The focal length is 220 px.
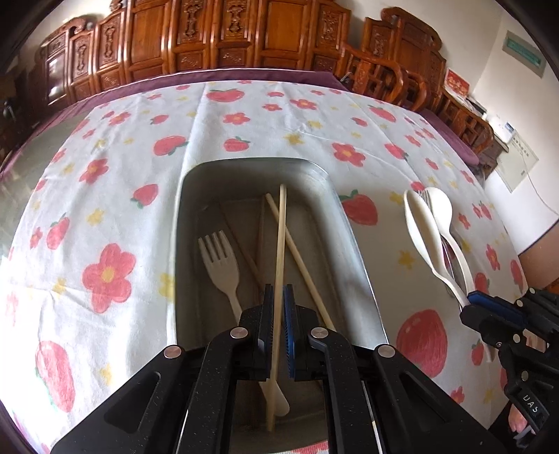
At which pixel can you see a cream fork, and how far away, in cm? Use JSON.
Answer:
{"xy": [220, 258], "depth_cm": 17.2}

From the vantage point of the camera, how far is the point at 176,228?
131mm

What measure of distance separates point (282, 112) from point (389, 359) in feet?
1.274

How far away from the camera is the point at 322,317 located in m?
0.165

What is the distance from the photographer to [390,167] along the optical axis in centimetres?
29.9

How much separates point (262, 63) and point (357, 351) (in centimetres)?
121.3

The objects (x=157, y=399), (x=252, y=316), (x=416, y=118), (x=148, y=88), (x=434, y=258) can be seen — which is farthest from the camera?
(x=148, y=88)

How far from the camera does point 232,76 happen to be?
71.6 centimetres

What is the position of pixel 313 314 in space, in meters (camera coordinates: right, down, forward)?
(0.016, 0.035, 0.093)

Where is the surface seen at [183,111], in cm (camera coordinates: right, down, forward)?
(-17.3, -23.0, 31.4)

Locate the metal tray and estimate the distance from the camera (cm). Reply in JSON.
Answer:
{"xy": [189, 210], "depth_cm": 16.5}

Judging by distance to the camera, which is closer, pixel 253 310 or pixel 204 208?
pixel 253 310

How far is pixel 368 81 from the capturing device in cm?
67.7

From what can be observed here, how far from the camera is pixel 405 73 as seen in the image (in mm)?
483

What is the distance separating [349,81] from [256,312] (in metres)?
1.132

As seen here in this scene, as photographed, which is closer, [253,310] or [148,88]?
[253,310]

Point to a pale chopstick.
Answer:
[281, 238]

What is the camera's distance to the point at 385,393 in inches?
1.89

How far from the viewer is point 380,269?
20.0cm

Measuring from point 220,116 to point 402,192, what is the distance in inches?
12.21
